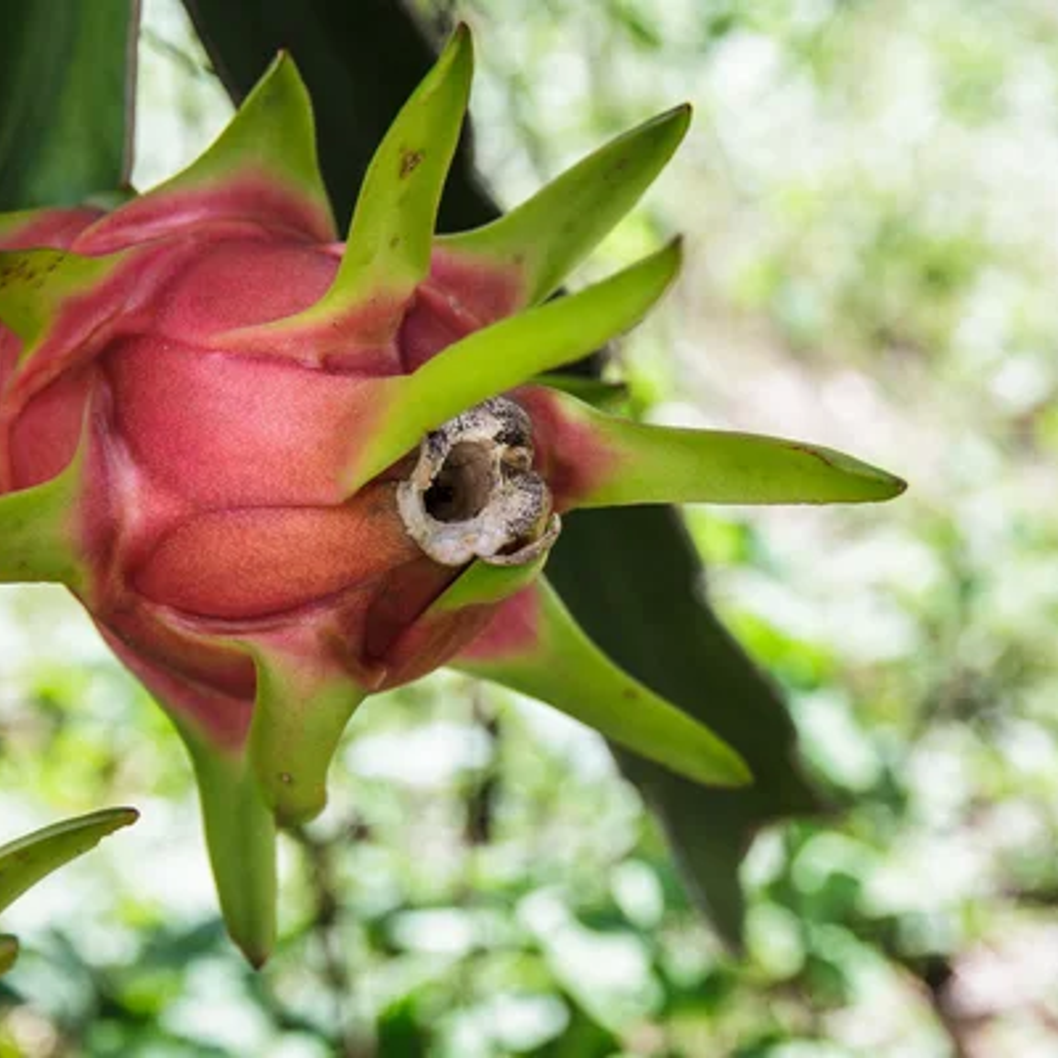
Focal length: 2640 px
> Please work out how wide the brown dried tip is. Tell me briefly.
Roughly 2.3 cm.
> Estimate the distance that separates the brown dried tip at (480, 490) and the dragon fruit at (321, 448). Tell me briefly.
Around 2.7 cm.
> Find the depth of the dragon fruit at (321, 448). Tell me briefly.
I'd say 40.5 cm.
